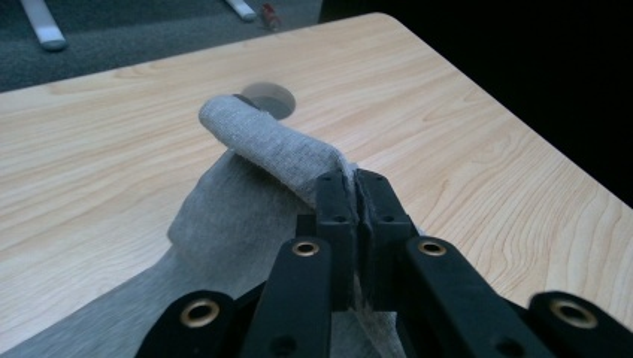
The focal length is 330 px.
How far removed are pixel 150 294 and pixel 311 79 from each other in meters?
0.234

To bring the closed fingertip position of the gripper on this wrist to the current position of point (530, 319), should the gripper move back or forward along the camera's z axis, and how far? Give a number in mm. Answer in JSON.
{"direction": "back", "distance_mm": 56}

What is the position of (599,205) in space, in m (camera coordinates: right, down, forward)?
(0.278, 0.025, 0.316)

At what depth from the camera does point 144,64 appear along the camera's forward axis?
0.283 meters

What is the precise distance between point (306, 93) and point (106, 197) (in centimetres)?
18.8

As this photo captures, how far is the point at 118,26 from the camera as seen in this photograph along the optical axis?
124.3cm

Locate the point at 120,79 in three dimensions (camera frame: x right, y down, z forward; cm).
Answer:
(-16.3, -8.3, 26.7)

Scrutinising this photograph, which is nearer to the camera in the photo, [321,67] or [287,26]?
[321,67]

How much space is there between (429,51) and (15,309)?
1.467ft

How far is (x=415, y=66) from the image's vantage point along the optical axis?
1.251ft

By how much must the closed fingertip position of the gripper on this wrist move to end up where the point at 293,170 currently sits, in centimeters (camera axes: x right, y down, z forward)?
(-1.9, -1.1, 1.1)

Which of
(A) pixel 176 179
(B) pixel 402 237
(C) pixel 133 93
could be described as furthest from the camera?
(C) pixel 133 93

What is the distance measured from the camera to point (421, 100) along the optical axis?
34.6 cm

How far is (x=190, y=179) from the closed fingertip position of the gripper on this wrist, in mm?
153

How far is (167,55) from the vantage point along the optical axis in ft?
3.972

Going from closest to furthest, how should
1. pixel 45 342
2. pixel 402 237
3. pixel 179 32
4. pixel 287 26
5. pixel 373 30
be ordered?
1. pixel 402 237
2. pixel 45 342
3. pixel 373 30
4. pixel 179 32
5. pixel 287 26

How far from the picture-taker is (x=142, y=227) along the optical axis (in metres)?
0.203

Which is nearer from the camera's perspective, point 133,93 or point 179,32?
point 133,93

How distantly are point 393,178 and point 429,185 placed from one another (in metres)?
0.033

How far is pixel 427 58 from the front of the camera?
0.398 metres

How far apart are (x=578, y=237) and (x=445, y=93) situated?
0.624ft

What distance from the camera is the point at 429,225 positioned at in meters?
0.255

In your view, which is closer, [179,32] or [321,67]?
[321,67]

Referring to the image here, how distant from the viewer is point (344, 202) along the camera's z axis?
3.55 inches

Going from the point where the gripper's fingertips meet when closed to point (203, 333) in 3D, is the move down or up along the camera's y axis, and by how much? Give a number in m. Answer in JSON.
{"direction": "down", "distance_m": 0.018}

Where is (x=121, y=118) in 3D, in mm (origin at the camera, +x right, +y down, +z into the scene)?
(-149, -46, 246)

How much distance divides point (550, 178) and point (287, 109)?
270 millimetres
